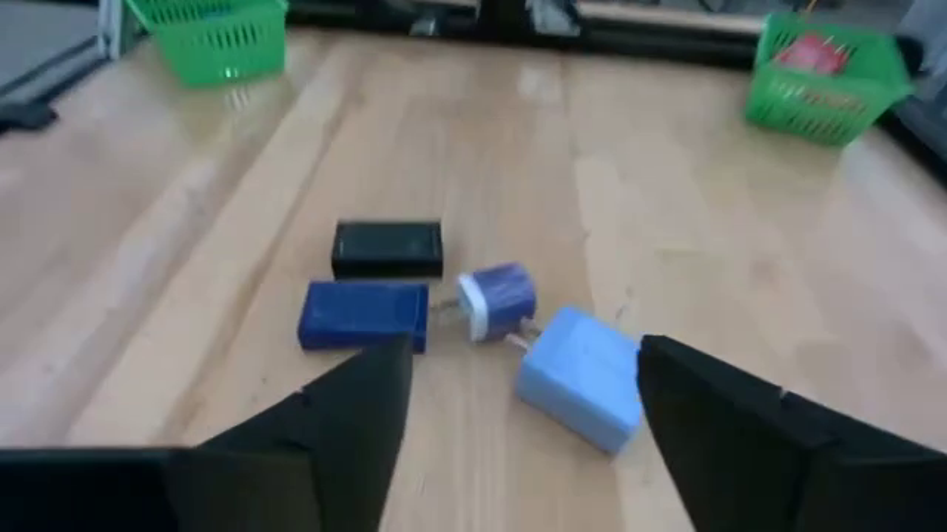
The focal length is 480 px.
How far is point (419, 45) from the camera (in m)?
0.509
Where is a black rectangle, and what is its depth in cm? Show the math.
Position in the image: (379, 249)
Endpoints: (333, 250), (441, 250)
Apparent span = 441 - 333 = 108 px
Real span ≈ 6.0 cm
Distance from the camera = focal length * real span / apparent span = 480 * 6.0 / 108 = 26.7 cm
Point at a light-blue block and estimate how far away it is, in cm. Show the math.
Position in the image: (577, 383)
Endpoints: (561, 422), (618, 332)
Apparent span = sqrt((618 - 561)^2 + (422 - 332)^2) = 107 px
Real span ≈ 4.9 cm
Distance from the camera = focal length * real span / apparent span = 480 * 4.9 / 107 = 22.0 cm
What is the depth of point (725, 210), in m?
0.342
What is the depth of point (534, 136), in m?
0.394
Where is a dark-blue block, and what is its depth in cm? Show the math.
Position in the image: (357, 312)
Endpoints: (301, 314), (427, 318)
Apparent span = sqrt((427 - 301)^2 + (318 - 314)^2) = 126 px
Real span ≈ 6.1 cm
Distance from the camera = focal length * real span / apparent span = 480 * 6.1 / 126 = 23.2 cm
